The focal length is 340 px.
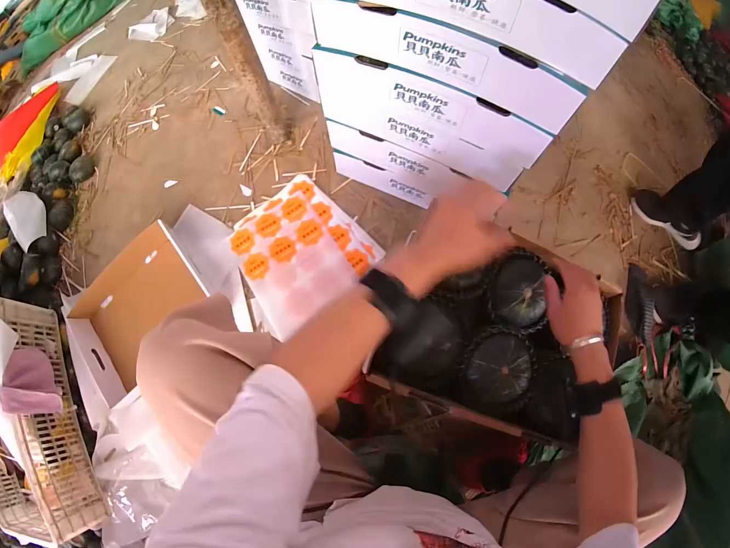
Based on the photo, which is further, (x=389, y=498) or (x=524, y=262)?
(x=524, y=262)

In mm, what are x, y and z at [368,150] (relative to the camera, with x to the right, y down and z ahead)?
(10, -239, 622)

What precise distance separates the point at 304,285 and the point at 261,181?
28.1 cm

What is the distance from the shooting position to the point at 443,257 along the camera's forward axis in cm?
34.7

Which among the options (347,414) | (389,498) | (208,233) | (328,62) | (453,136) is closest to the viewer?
(389,498)

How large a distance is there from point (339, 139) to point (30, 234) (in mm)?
909

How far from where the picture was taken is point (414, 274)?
0.340 meters

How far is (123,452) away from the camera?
54.8cm

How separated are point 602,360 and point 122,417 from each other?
889 millimetres

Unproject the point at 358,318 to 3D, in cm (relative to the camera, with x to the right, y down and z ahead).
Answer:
(-0.6, 4.3, 32.3)

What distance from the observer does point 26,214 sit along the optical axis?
634mm

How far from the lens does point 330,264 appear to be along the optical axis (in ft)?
2.269

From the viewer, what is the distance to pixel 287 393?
0.866 feet

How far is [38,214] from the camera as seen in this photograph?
0.627 meters

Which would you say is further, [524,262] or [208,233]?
[208,233]

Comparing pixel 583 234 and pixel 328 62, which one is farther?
pixel 583 234

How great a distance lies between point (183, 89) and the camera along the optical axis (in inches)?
32.97

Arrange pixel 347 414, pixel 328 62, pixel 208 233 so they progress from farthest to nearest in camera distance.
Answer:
1. pixel 208 233
2. pixel 347 414
3. pixel 328 62

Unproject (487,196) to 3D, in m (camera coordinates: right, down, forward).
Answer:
(0.149, -0.094, 0.378)

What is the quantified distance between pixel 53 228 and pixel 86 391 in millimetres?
555

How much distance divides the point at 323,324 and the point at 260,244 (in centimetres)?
43.4

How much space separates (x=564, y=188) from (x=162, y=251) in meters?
1.057

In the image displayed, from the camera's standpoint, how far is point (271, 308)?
68.1 cm
